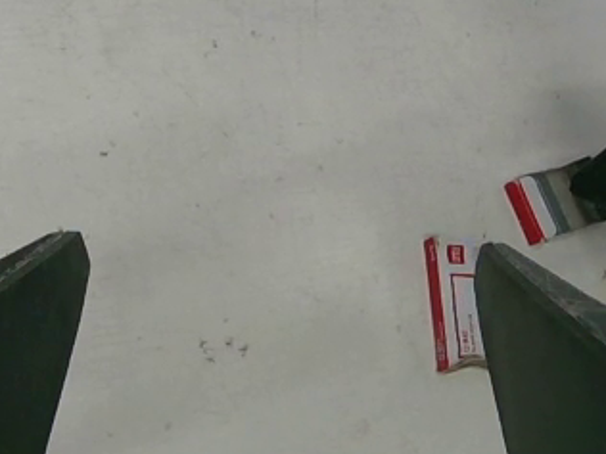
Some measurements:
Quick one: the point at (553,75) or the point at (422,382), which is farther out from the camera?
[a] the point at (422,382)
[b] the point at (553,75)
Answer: [b]
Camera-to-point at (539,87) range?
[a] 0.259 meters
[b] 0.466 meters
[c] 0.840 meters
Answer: [b]
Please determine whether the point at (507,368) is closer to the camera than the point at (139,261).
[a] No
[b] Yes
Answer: [b]
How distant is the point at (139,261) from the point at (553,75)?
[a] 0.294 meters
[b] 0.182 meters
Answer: [a]
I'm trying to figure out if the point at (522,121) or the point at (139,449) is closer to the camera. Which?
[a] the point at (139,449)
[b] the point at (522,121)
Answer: [a]
